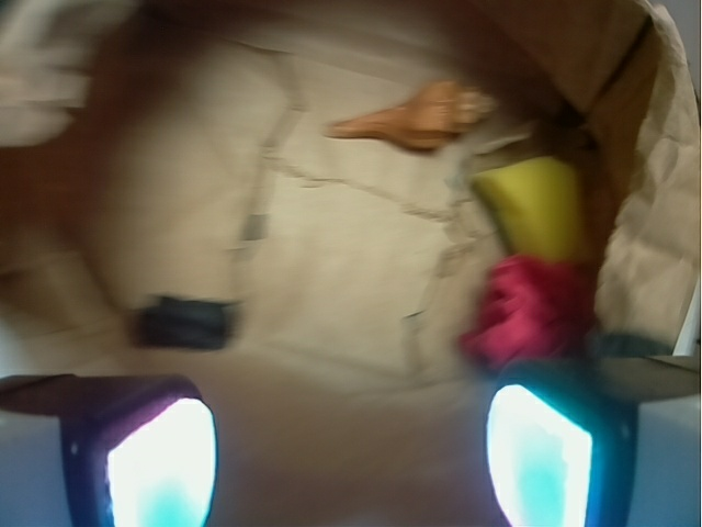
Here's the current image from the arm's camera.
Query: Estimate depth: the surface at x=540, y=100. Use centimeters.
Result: Approximately 18.5 cm
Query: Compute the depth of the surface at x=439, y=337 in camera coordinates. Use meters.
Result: Approximately 0.196 m
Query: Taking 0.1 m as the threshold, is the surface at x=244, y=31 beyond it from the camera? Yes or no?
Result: Yes
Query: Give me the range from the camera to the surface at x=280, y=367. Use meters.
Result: Approximately 0.195 m
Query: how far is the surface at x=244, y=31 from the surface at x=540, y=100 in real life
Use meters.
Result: Approximately 0.164 m
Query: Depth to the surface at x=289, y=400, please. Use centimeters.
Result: Approximately 19.4 cm
